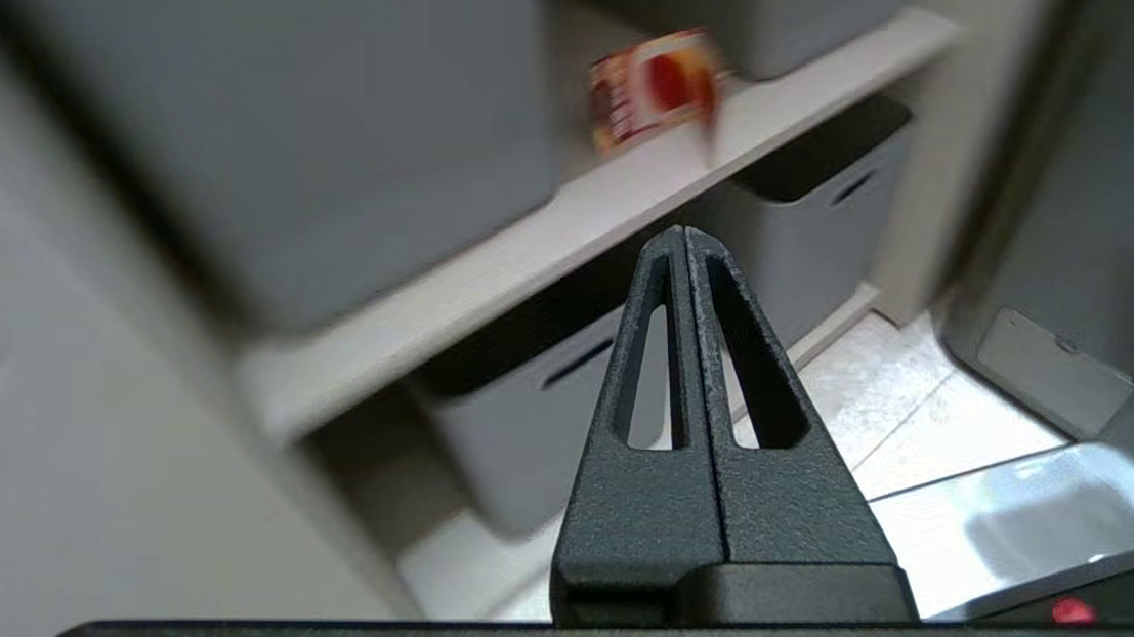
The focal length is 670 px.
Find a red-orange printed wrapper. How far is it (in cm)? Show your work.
Position in the image: (655, 92)
Endpoints: (647, 42), (660, 131)
Apparent size = √((660 − 647)² + (131 − 42)²) = 90 px
True size ≈ 8.0 cm
Distance = focal length × true size / apparent size = 670 × 8.0 / 90 = 59.6 cm
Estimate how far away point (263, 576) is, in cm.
43.5
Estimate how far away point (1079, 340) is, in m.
0.756
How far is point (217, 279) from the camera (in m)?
0.409
